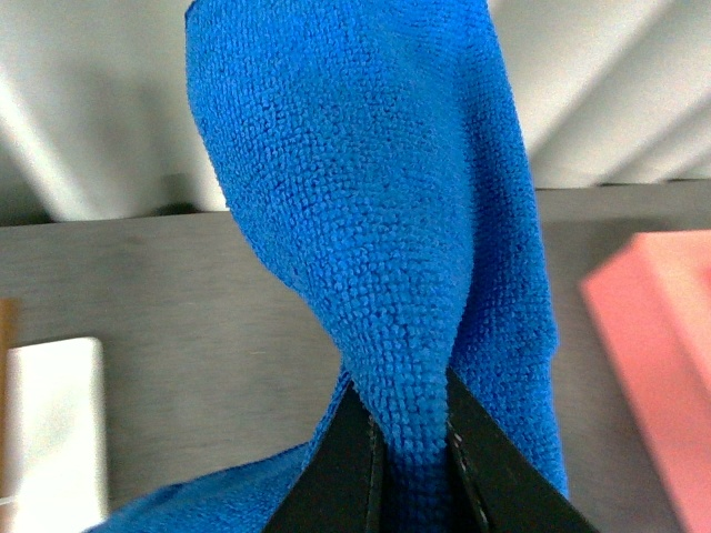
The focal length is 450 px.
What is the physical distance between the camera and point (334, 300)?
0.080 meters

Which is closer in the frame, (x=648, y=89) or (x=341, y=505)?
(x=341, y=505)

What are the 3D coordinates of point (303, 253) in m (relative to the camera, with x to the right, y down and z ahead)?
(-0.010, -0.004, 0.086)

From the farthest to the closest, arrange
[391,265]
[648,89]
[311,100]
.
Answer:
[648,89]
[311,100]
[391,265]

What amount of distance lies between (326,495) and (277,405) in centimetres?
35.5

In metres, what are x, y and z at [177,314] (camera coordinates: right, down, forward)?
(-0.167, 0.039, 0.416)

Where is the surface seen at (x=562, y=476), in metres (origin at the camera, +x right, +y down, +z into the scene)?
(0.048, 0.047, 0.102)

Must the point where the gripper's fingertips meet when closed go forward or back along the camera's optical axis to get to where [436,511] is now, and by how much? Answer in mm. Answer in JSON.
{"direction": "back", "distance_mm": 32}

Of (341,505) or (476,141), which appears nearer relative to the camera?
(341,505)

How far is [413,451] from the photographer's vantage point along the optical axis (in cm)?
7.0

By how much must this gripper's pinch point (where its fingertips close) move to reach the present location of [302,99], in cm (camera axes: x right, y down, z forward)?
(-2.1, -6.2, 0.2)

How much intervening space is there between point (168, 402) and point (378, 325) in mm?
359

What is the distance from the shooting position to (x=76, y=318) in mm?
395

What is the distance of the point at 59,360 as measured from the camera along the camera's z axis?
0.369 meters

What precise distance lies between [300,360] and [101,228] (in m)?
0.239

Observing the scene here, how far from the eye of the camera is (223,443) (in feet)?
1.224

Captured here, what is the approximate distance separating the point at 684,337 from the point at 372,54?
1.418 feet

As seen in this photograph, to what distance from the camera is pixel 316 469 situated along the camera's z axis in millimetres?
64

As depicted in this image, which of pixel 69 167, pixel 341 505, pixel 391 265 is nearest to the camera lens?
pixel 341 505

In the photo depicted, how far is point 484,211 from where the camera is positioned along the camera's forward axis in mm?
133

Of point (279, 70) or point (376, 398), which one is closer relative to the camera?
point (376, 398)

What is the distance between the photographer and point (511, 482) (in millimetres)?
62

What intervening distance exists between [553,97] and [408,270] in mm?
407

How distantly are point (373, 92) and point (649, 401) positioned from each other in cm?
49.0

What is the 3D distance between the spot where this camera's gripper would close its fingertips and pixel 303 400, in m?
0.322

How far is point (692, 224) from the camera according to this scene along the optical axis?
0.645 metres

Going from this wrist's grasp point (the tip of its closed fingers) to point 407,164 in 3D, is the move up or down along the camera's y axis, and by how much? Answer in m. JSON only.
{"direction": "up", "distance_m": 0.046}
